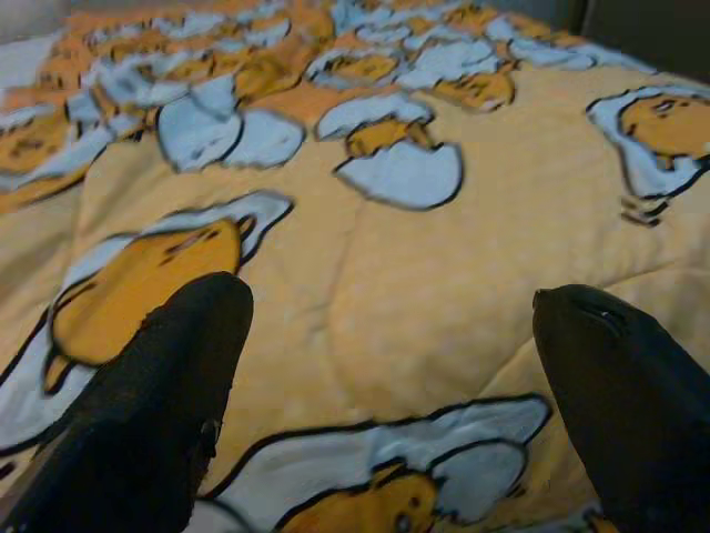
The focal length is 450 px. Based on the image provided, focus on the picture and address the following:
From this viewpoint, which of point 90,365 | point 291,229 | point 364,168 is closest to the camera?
point 90,365

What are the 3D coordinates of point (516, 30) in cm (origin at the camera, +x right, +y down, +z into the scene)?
(26.7, -40.6, 77.0)

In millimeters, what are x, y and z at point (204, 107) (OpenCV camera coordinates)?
(-192, -199, 557)

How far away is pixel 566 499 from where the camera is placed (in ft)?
1.21

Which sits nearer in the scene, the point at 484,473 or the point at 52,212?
the point at 484,473

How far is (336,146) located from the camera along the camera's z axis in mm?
481

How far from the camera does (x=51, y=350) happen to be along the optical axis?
30.1 centimetres

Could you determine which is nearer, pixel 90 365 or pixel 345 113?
pixel 90 365

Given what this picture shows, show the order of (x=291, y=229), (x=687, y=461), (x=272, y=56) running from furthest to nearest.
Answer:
1. (x=272, y=56)
2. (x=291, y=229)
3. (x=687, y=461)

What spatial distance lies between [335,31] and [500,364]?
2.435ft

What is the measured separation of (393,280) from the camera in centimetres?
33.2

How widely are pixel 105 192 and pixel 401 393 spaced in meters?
0.33

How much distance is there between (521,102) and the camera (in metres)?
0.53

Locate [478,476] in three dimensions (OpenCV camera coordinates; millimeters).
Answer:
(83, 146, 317)

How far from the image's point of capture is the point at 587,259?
348 millimetres

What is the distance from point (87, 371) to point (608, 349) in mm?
308

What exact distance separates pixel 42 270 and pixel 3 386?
103mm

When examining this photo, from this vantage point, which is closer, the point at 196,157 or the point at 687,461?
the point at 687,461

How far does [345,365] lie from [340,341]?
0.02m

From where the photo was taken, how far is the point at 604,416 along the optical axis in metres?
0.08

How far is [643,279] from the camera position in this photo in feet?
1.14

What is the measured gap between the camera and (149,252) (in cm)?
36.1

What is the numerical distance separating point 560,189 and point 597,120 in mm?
139
